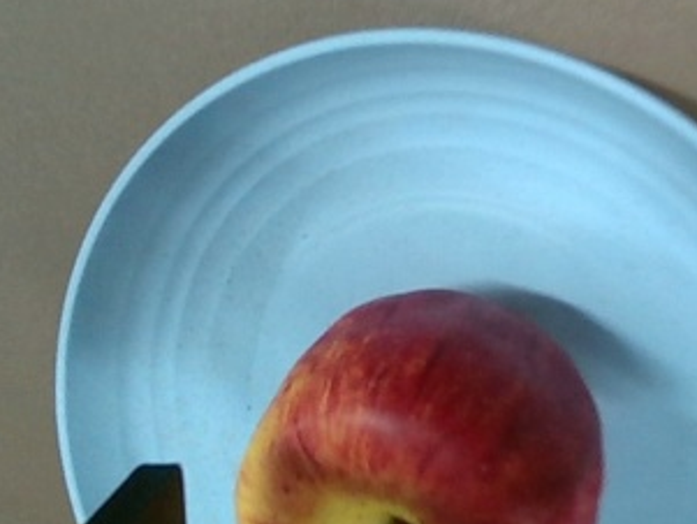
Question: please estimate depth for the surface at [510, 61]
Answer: 7.0 inches.

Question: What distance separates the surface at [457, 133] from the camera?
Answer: 7.8 inches.

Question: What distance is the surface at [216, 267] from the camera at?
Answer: 9.3 inches.

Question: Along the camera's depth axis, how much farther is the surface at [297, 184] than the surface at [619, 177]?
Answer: 1.5 inches.

